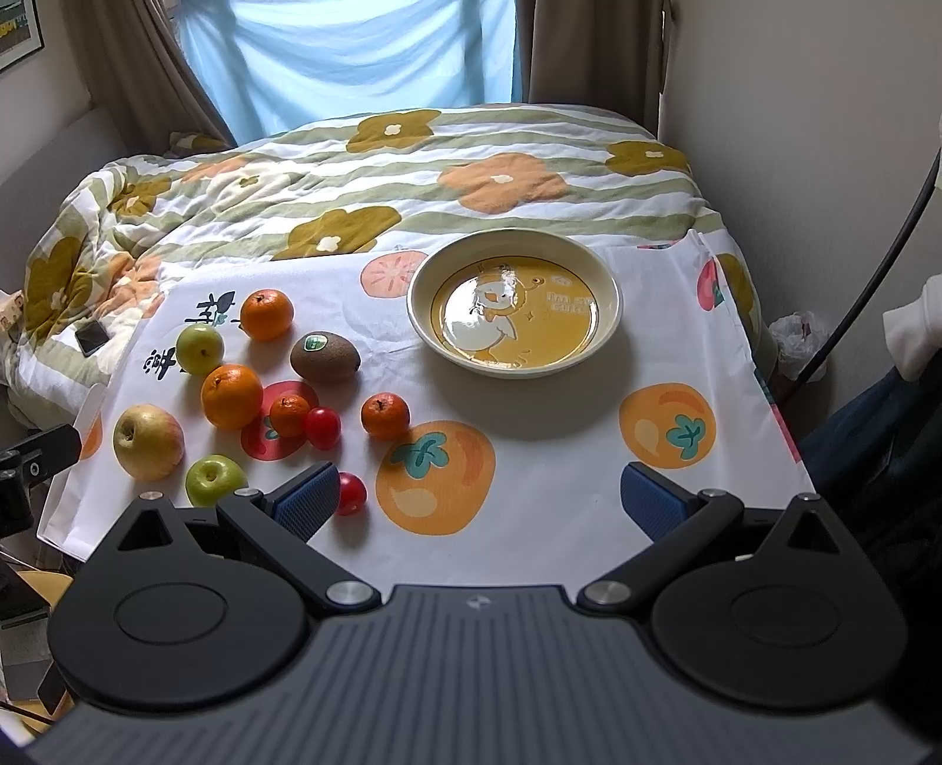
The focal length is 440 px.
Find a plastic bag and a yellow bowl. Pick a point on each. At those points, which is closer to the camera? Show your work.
Plastic bag: pixel (799, 333), depth ≈ 71.8 cm
Yellow bowl: pixel (505, 301), depth ≈ 42.9 cm
Compare the depths: 42.9 < 71.8
Closer: yellow bowl
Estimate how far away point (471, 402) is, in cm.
36.3
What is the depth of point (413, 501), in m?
0.31
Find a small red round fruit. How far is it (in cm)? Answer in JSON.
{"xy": [322, 423], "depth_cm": 33.1}
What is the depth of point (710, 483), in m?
0.30
